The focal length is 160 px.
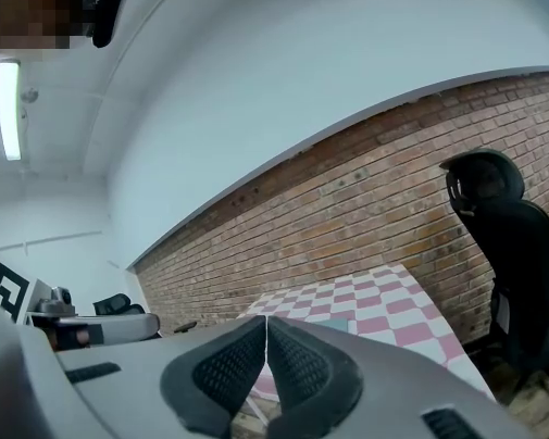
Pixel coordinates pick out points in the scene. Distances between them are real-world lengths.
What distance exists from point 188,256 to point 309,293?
1.080 meters

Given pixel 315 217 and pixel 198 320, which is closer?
pixel 315 217

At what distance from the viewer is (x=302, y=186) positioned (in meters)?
0.854

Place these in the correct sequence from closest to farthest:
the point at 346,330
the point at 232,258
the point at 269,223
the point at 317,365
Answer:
the point at 317,365 < the point at 346,330 < the point at 269,223 < the point at 232,258

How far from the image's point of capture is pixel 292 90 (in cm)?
70.8

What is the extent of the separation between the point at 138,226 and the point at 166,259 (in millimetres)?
493

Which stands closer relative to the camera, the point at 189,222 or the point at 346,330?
the point at 346,330

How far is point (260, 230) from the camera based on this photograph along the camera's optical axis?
0.978 metres

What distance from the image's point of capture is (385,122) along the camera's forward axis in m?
0.656

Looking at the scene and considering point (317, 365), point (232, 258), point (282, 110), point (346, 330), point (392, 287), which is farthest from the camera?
point (232, 258)

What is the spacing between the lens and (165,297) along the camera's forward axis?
62.68 inches

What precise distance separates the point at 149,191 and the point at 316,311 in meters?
1.639

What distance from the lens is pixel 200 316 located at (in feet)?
4.292

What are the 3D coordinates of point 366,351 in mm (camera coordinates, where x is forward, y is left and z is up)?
(51, -39, -54)

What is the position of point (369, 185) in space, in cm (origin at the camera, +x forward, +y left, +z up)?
(71.7, -44.3, 16.5)

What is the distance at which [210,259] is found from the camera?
3.874ft

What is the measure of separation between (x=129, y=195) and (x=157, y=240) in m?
0.817

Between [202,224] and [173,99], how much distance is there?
111.6cm

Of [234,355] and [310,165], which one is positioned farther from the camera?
[310,165]

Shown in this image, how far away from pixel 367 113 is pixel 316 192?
17.41 inches

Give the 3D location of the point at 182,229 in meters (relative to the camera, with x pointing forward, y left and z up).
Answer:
(1.315, 0.808, -0.082)

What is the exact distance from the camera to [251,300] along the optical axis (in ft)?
3.393

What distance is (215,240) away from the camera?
1.141m
